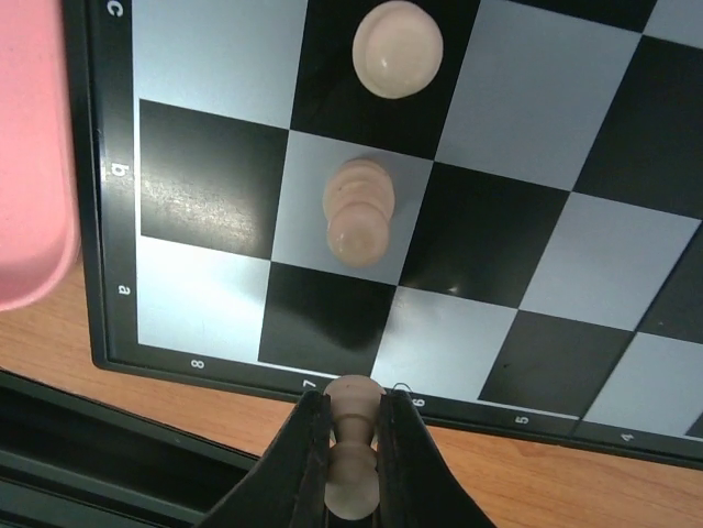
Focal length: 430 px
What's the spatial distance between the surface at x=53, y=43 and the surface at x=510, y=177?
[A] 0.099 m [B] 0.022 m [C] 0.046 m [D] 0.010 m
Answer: [A] 0.099 m
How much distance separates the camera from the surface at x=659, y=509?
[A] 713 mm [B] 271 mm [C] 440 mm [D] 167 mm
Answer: [D] 167 mm
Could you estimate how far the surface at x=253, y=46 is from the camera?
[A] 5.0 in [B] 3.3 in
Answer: [B] 3.3 in
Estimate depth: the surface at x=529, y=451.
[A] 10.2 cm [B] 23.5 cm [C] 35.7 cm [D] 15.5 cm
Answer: [D] 15.5 cm
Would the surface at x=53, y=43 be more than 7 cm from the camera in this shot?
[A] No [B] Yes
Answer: [B] Yes
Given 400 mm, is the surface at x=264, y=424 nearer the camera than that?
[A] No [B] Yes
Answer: [B] Yes
